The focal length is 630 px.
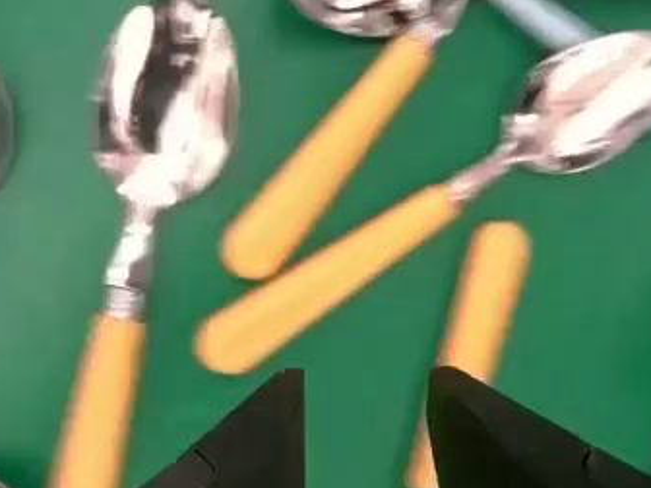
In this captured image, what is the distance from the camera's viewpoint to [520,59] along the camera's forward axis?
234mm

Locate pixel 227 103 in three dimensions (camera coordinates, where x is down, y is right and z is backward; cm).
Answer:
(-4.2, -3.0, -19.2)

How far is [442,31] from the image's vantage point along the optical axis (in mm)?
222

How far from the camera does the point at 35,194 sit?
0.616ft

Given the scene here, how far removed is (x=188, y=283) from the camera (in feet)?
0.651

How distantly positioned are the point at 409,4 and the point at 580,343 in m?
0.136

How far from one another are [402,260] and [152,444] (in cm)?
10.2

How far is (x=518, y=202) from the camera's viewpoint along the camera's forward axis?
23.0 centimetres

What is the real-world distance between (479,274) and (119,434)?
0.425ft

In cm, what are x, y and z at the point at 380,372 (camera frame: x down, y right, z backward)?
(4.4, 1.9, -21.3)

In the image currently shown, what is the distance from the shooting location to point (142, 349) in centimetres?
19.3

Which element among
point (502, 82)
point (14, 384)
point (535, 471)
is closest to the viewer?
point (535, 471)

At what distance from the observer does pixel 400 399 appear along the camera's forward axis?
0.704 feet

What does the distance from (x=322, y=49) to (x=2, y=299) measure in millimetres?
129

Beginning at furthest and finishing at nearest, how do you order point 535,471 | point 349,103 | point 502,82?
point 502,82 → point 349,103 → point 535,471

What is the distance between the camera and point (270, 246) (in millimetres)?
199

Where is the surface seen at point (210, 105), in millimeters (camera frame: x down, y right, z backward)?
(-40, -34, -187)

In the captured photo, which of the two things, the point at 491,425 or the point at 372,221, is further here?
the point at 372,221

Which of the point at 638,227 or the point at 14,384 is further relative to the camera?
the point at 638,227

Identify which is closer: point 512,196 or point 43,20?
point 43,20

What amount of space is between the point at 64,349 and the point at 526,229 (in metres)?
0.163

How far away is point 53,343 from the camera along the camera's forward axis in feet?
0.611

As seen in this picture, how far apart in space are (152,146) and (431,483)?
0.141 m
